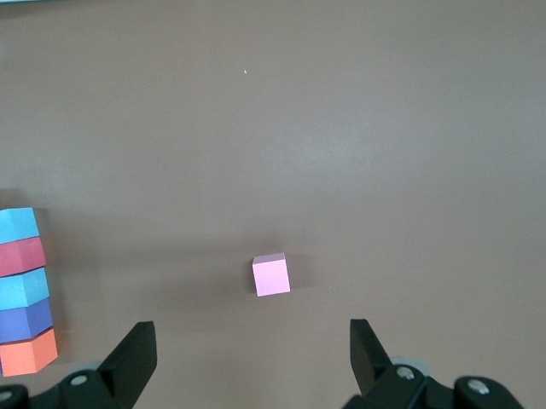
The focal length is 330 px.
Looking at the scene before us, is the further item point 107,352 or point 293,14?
point 107,352

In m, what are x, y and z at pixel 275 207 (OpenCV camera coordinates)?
(0.002, 0.003, 0.646)

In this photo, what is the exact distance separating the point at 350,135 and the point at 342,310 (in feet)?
1.129

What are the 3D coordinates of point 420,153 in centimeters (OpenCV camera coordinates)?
(27.9, -10.0, 63.4)

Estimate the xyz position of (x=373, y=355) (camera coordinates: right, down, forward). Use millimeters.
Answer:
(35, 54, 118)

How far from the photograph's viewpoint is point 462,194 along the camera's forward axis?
0.636 metres

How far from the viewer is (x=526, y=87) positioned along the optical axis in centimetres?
62.1

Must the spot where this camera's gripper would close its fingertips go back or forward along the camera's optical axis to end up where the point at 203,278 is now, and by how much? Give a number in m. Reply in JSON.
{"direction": "forward", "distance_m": 0.494}

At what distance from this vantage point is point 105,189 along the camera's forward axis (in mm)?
651

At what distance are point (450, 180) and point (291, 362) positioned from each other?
1.572 feet

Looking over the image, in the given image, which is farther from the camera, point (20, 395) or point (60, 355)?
point (60, 355)

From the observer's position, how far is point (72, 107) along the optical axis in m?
0.642

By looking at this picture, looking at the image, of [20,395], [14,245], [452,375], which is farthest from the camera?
[452,375]

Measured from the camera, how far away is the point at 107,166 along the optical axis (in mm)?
648

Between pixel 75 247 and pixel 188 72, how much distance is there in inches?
16.33

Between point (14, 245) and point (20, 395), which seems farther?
point (14, 245)

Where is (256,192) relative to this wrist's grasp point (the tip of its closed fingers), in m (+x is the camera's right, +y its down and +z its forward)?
(-0.026, -0.086, 0.481)

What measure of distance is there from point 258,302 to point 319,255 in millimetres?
154

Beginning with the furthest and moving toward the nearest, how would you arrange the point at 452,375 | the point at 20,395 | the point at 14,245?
the point at 452,375, the point at 14,245, the point at 20,395

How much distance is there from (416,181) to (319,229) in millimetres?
210

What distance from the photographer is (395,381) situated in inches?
3.99

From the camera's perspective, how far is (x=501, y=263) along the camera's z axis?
2.109ft

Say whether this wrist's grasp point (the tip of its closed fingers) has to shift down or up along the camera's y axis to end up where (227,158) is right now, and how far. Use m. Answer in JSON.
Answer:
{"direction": "up", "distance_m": 0.153}

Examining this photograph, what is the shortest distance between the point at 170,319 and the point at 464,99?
0.721 m

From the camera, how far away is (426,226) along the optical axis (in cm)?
64.2

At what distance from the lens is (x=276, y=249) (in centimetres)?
65.1

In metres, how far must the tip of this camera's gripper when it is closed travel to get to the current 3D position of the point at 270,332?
0.534
